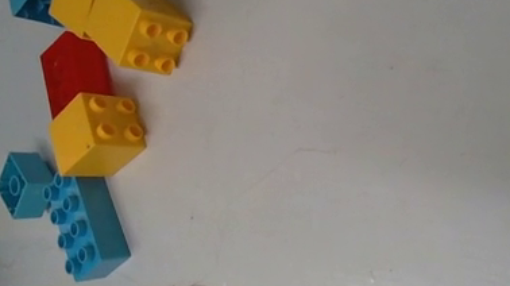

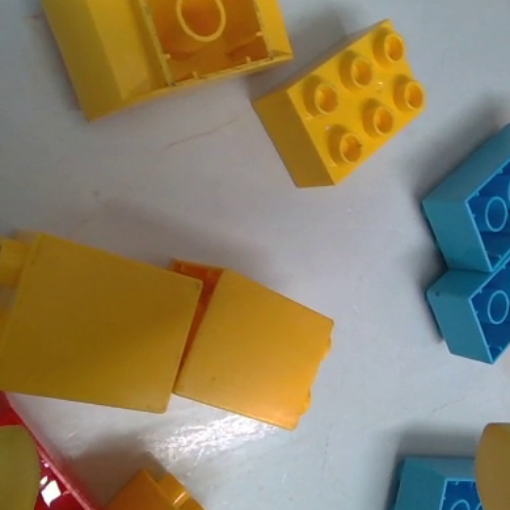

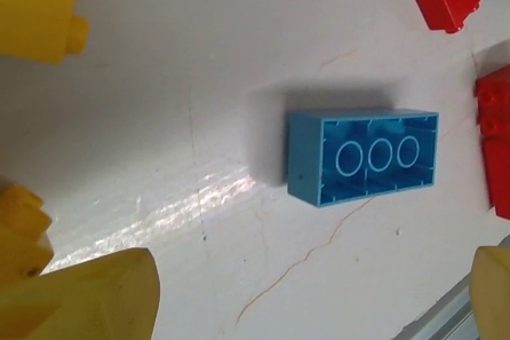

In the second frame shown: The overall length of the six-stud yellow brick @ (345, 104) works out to 5cm.
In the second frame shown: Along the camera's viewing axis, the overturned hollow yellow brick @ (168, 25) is 12cm out.
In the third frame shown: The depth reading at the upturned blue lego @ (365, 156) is 17cm.
